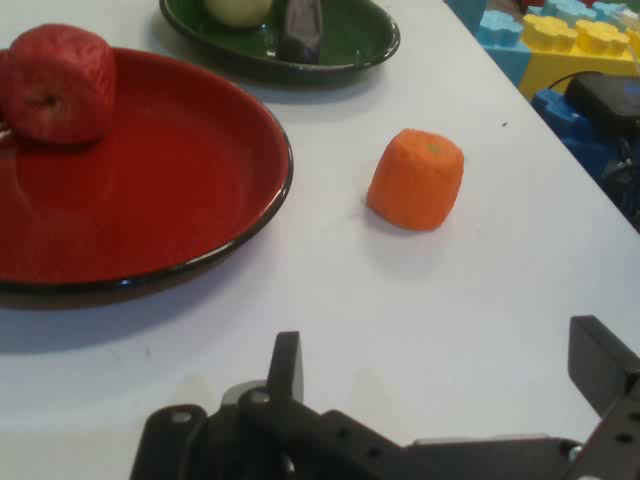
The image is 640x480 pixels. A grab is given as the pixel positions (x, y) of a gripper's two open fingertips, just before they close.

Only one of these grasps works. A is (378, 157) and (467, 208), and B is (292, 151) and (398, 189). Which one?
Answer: A

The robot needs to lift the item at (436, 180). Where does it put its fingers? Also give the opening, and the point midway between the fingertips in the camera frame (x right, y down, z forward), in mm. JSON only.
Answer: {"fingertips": [[361, 166], [470, 203]], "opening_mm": 78, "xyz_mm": [64, -37, 412]}

